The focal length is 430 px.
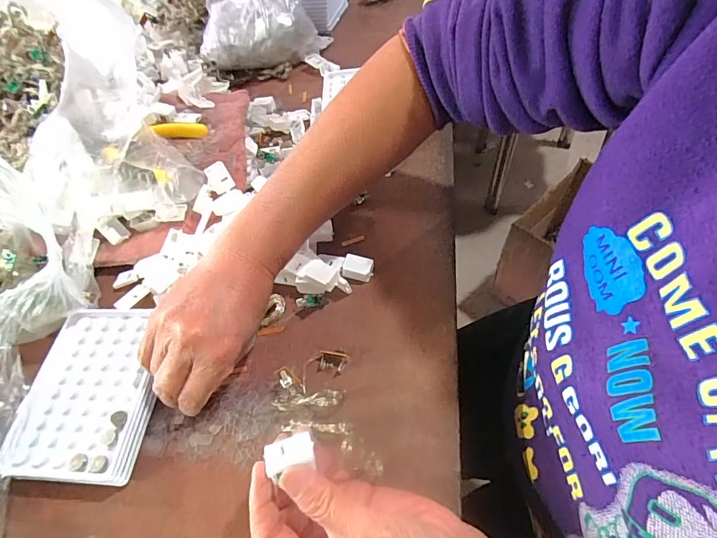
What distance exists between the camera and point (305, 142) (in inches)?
12.86

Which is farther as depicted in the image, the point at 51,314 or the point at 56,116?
the point at 56,116

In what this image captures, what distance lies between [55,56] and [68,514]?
0.509 m

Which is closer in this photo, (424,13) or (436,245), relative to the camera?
(424,13)

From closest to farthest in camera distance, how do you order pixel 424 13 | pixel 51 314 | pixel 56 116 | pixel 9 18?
pixel 424 13, pixel 51 314, pixel 56 116, pixel 9 18

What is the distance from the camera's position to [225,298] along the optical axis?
0.296 m

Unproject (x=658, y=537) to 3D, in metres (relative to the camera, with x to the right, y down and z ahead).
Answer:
(0.137, 0.122, 0.194)

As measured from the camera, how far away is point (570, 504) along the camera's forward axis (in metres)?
0.257

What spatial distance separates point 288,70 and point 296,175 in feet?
1.127

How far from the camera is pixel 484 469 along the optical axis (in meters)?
0.862

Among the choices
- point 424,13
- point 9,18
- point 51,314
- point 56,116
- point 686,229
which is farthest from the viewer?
point 9,18

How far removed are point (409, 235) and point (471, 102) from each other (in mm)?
142

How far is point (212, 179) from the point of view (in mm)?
412

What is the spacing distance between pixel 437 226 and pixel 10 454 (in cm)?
38.2

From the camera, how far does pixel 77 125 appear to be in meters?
0.426

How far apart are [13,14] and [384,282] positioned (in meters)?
0.623

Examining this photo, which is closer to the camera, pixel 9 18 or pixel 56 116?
pixel 56 116

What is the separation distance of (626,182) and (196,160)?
387 mm

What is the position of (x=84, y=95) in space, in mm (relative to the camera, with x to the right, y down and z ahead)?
(-298, -188, 463)

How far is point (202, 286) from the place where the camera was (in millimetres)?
297

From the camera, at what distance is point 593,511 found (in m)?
0.238

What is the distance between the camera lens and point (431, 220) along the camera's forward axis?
0.409 m

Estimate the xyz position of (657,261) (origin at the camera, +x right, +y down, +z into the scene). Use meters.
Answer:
(0.145, -0.004, 0.207)
